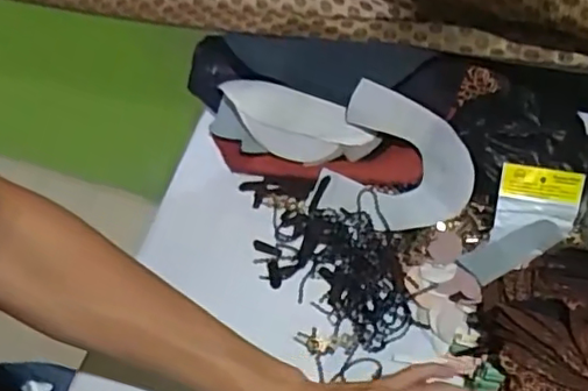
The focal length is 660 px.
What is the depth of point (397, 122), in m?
0.674
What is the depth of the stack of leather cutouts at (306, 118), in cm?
72.0
